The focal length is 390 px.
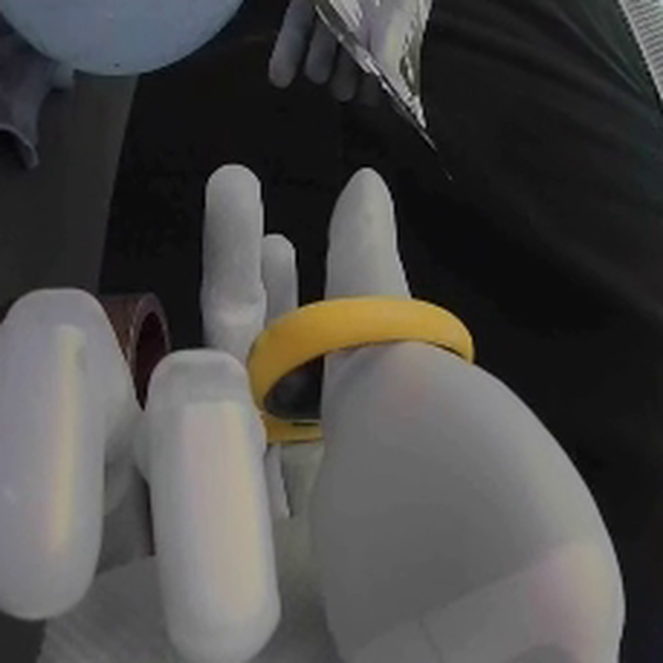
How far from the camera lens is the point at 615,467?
773 millimetres

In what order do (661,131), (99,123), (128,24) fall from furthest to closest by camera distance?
(661,131), (99,123), (128,24)

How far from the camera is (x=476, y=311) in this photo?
800 millimetres

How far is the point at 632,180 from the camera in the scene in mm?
972

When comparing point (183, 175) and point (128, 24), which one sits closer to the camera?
point (128, 24)

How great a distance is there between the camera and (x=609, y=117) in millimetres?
1017

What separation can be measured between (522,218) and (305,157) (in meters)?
0.536

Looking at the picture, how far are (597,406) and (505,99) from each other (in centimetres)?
70.6

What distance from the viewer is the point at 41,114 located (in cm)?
23.6

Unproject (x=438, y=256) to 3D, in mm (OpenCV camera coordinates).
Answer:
(231, -131, 813)

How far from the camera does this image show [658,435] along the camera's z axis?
807 mm

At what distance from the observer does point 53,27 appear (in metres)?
0.145

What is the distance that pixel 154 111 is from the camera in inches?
30.44

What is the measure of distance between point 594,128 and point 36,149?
1.357m

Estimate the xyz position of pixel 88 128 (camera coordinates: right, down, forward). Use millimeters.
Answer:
(-233, -152, 311)

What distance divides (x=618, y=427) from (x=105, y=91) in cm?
112.0

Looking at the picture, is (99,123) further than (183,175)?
No

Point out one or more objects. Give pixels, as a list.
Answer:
- yellow handle ring (360, 340)
